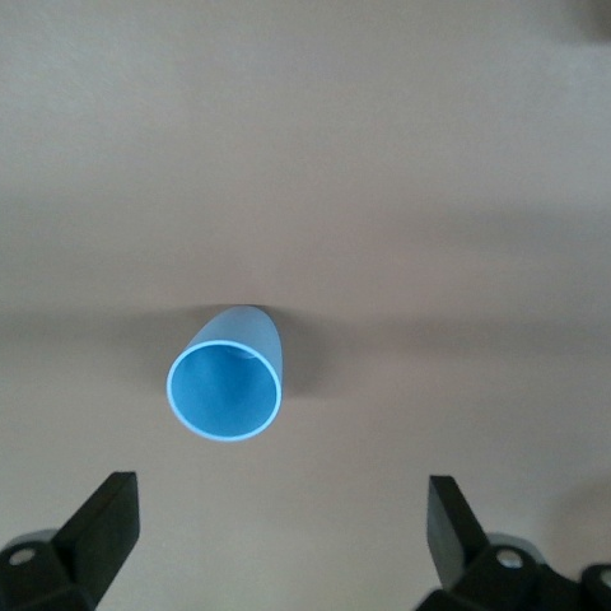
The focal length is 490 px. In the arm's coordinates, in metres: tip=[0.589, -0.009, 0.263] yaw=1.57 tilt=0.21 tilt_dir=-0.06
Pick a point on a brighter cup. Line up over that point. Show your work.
Brighter cup: at (224, 381)
Where the gripper would land: (308, 278)
Gap right in the image ≈ -0.069 m
Gap up in the image ≈ -0.076 m
Image right, in the arm's axes = (cos(yaw), sin(yaw)) = (cos(1.57), sin(1.57)) = (0.001, 1.000)
Image up, in the arm's axes = (-sin(yaw), cos(yaw)) = (-1.000, 0.001)
Move = gap right × image right + gap up × image up = -0.069 × (0.001, 1.000) + (-0.076) × (-1.000, 0.001) = (0.076, -0.069) m
Goal = tip + move = (0.589, -0.009) + (0.076, -0.069) = (0.665, -0.078) m
Distance to move = √(0.076² + (-0.069)²) = 0.103 m
Already lined up (within 0.02 m)? 0.103 ≥ 0.02, so no
